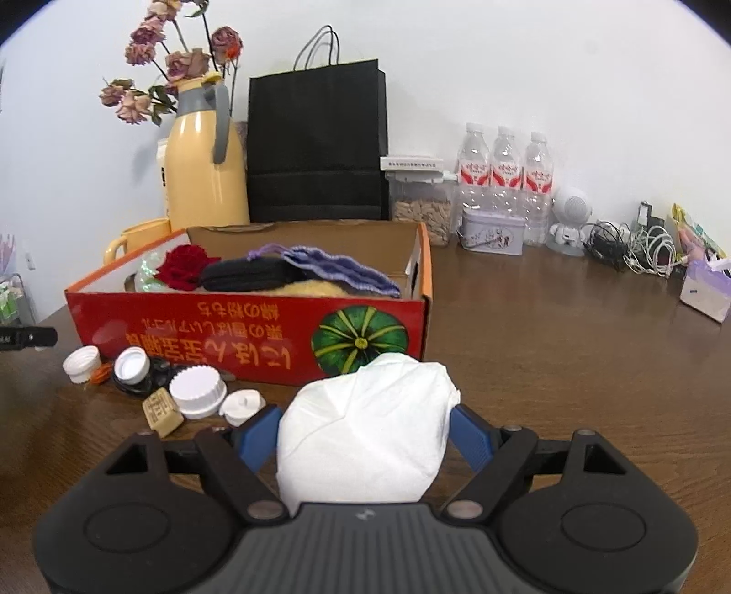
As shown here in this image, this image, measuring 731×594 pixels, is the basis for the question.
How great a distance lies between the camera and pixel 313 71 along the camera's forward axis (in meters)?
0.464

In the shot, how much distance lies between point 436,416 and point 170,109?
0.723m

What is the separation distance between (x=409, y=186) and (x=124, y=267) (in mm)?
433

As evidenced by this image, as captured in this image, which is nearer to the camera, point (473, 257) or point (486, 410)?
point (486, 410)

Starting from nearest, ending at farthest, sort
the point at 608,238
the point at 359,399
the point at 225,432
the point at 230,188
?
1. the point at 225,432
2. the point at 359,399
3. the point at 230,188
4. the point at 608,238

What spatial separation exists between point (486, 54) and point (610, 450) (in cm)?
71.2

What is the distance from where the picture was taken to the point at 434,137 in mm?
579

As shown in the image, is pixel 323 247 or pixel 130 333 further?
pixel 323 247

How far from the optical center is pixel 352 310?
0.194 meters

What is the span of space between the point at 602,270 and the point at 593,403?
0.412 m

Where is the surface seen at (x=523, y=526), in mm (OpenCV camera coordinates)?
(28, 35, 48)

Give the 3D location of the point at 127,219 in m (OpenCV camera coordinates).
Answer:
(-0.700, -0.324, 0.781)

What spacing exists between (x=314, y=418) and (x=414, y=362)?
52 millimetres

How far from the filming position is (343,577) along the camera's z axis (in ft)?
0.131

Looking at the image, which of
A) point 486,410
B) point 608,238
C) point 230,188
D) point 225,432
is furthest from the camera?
point 608,238

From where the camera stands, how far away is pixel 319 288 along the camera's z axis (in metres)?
0.233

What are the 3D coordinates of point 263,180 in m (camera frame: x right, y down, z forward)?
(-0.190, -0.277, 0.569)

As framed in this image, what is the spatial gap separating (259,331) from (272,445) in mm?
109

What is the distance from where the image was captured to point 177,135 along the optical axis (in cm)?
41.3

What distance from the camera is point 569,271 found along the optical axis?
46.9 cm

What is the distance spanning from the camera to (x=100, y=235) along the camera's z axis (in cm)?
82.4

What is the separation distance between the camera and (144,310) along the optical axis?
21.6 centimetres

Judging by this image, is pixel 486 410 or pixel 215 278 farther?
pixel 215 278
